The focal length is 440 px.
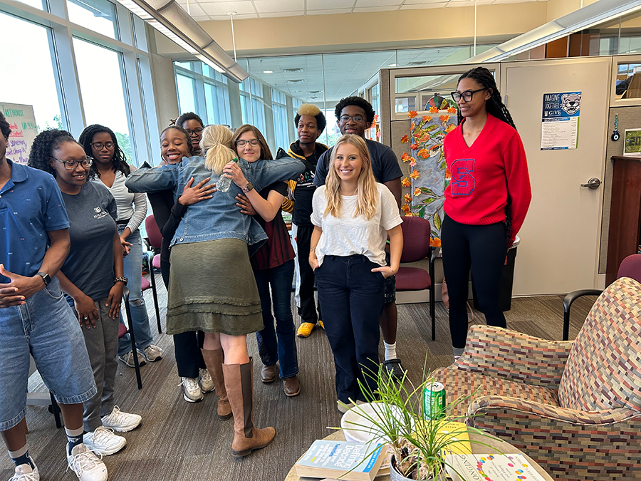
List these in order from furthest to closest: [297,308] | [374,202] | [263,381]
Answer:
[297,308] > [263,381] > [374,202]

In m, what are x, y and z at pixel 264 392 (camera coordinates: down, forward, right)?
(0.90, 2.61, -0.33)

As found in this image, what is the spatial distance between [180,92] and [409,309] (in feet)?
16.2

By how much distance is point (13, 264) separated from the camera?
5.39 feet

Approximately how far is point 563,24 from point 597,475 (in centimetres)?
393

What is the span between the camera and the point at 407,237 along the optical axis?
324 cm

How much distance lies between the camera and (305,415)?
2354mm

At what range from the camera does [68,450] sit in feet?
6.49

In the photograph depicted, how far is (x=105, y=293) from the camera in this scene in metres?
2.19

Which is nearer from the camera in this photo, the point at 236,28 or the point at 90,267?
the point at 90,267

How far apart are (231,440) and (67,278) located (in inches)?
43.5

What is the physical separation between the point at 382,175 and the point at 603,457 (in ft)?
5.57

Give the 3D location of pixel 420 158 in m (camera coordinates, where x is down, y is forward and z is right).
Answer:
(-0.67, 3.61, 0.82)

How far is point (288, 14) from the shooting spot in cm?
637

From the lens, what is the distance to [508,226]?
241cm

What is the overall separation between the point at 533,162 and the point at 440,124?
87 cm

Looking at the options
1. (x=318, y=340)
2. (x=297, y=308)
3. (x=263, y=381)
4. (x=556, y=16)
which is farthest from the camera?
(x=556, y=16)

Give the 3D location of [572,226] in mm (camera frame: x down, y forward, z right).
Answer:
(-123, 3791, 2184)

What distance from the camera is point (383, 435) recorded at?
1143 millimetres

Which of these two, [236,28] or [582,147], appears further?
[236,28]

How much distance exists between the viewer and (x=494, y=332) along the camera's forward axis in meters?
1.77

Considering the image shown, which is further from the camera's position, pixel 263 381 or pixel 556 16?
pixel 556 16

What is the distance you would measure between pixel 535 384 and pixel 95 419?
2.03 meters
